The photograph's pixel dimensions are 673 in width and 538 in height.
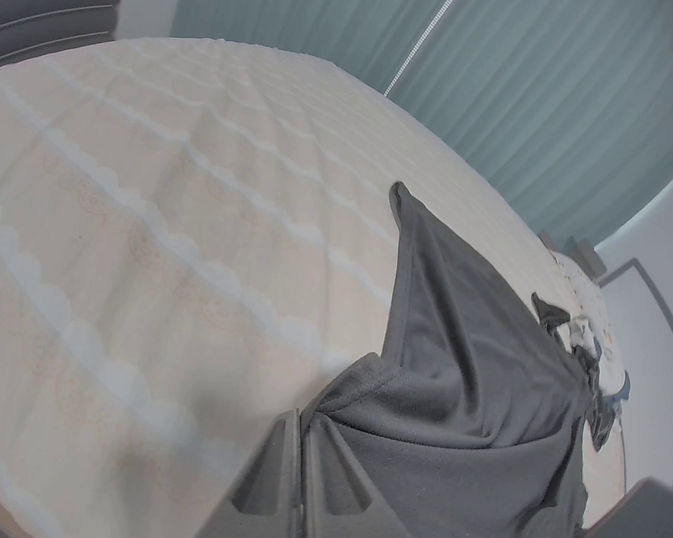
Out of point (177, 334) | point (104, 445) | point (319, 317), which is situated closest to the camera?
point (104, 445)

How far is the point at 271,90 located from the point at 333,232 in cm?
31.4

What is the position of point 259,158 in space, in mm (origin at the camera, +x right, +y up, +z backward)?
(-70, 105, -219)

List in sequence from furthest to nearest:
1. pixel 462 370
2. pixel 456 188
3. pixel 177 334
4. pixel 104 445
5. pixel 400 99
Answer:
pixel 400 99 → pixel 456 188 → pixel 462 370 → pixel 177 334 → pixel 104 445

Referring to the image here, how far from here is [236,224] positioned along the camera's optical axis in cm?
16.2

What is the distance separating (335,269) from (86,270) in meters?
0.157

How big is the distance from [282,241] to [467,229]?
38.0 cm

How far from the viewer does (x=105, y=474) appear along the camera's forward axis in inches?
2.06

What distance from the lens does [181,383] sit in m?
0.092

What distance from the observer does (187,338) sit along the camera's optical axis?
104 mm

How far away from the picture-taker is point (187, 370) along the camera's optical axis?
0.096 meters

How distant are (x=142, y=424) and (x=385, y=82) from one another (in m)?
1.664

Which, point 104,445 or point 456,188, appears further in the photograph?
point 456,188

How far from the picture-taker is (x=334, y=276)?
7.13 inches

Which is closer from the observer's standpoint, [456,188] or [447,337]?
[447,337]

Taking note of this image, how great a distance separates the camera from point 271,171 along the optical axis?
216 mm

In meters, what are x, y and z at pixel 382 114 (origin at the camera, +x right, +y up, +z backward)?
(0.144, 0.457, -0.683)

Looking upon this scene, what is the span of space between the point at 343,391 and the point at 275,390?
1.34 inches

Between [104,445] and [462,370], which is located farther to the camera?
[462,370]

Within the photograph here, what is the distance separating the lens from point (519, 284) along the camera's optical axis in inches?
17.96

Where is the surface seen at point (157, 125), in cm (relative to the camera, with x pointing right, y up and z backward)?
(-15.6, 13.4, -17.4)

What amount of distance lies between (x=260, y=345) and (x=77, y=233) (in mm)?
124

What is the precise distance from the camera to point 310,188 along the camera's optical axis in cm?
23.1
